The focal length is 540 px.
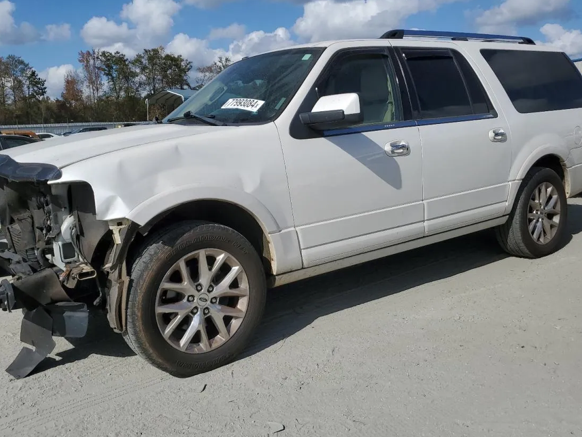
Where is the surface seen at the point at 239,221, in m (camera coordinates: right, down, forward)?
(-0.34, 0.02, 3.53)

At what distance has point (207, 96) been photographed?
4.33 m

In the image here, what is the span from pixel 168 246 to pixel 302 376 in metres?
1.09

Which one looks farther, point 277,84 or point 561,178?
point 561,178

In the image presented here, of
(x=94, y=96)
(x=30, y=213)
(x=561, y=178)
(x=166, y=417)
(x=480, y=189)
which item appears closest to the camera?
(x=166, y=417)

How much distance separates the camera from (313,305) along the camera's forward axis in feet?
14.1

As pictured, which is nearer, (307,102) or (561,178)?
(307,102)

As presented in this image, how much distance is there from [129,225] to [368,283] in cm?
243

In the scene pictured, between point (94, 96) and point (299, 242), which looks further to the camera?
point (94, 96)

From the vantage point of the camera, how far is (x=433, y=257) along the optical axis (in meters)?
5.46

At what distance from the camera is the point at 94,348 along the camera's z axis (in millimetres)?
3666

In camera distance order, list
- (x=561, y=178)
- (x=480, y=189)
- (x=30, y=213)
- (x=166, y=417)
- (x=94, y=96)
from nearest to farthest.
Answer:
(x=166, y=417)
(x=30, y=213)
(x=480, y=189)
(x=561, y=178)
(x=94, y=96)

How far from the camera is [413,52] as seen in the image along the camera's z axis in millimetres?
4311

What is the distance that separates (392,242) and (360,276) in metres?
0.93

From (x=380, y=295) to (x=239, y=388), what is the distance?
1.72 m

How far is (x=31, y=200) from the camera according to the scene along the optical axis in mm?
3348

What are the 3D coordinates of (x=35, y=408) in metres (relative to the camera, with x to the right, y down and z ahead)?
(-1.39, 1.03, 2.94)

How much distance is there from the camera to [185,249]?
3.10 m

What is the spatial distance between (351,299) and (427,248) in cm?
173

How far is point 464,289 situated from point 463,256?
1012 mm

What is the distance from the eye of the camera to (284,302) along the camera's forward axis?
4403 millimetres

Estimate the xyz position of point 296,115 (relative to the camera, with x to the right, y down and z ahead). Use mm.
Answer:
(32, -669, 3513)

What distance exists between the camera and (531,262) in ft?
17.1
